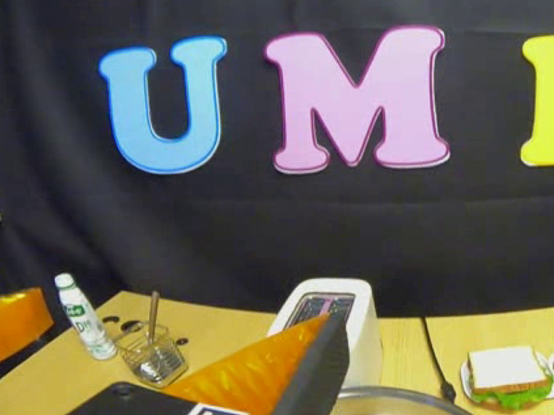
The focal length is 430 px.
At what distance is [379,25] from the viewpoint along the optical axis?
2.561ft

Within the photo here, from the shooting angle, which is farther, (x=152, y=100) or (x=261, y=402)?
(x=152, y=100)

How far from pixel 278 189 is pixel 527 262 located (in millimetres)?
599

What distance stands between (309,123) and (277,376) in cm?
81.9

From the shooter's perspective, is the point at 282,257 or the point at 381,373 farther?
the point at 282,257

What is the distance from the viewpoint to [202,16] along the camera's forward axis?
88.5 cm

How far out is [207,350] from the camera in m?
0.819

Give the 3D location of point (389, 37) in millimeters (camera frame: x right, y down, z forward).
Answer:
(215, -393, 782)

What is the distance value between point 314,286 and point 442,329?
0.268 m

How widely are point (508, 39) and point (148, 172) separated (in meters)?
0.896

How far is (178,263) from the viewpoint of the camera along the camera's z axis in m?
1.084

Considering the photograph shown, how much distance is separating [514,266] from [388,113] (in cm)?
49.3

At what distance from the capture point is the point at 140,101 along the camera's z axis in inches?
38.08

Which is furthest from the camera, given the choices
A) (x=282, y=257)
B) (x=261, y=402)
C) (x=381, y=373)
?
(x=282, y=257)

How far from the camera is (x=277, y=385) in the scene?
110 millimetres

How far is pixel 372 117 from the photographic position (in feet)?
2.772

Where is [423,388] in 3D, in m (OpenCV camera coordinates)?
(0.197, 0.335, 0.597)

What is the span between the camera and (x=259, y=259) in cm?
102.9

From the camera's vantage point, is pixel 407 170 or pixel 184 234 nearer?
pixel 407 170

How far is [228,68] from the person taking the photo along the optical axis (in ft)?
2.978

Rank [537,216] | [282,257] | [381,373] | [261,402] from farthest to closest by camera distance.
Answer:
[282,257] → [537,216] → [381,373] → [261,402]

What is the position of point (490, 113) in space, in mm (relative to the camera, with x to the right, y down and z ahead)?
(433, -216, 769)

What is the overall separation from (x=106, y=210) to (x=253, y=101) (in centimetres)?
50.7
